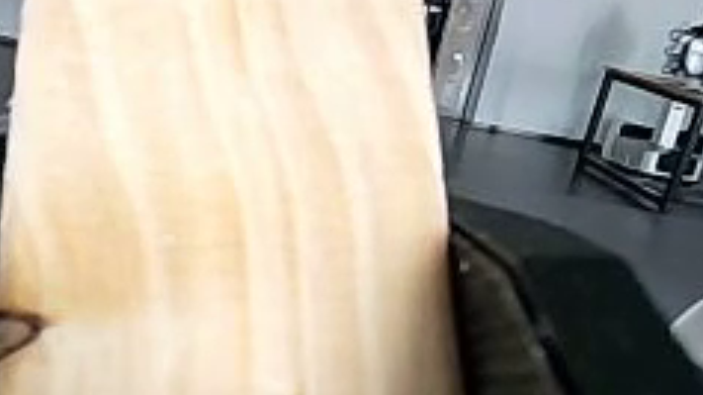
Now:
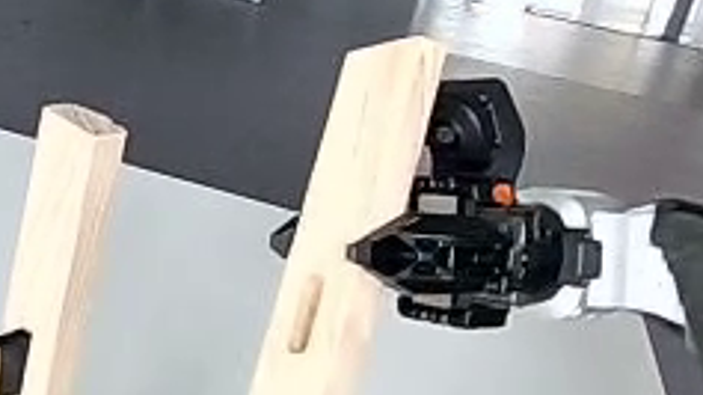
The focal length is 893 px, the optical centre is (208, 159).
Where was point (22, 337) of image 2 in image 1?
out of view
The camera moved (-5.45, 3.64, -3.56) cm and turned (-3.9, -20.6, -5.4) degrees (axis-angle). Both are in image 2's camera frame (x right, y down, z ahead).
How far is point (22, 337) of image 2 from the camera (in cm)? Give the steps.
Match in image 1: out of view, so can't triangulate
Depth ≈ 37.4 cm
